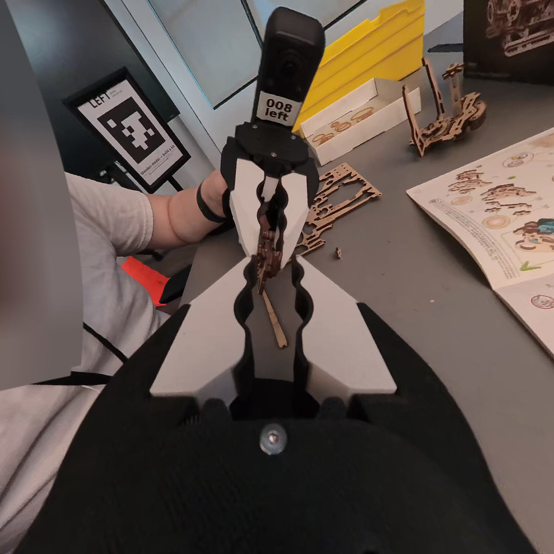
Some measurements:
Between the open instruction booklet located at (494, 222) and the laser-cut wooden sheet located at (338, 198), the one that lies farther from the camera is the laser-cut wooden sheet.
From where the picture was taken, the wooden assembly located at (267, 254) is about 15.7 cm away.
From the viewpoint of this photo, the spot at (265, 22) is 211.5 cm away.
